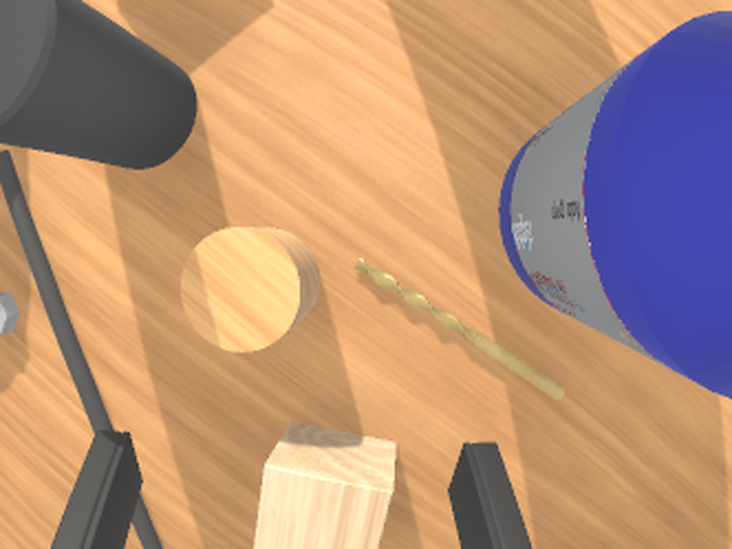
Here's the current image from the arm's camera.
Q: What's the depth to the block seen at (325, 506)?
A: approx. 10.6 cm
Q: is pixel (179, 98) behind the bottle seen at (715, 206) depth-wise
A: yes
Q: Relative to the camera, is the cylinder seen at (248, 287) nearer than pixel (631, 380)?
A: yes
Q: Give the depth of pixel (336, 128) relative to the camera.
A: approx. 12.9 cm
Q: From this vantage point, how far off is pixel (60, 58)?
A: approx. 7.0 cm
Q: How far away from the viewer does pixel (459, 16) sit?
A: approx. 12.4 cm
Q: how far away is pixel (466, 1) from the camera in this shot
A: approx. 12.4 cm
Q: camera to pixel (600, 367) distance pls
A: approx. 12.8 cm
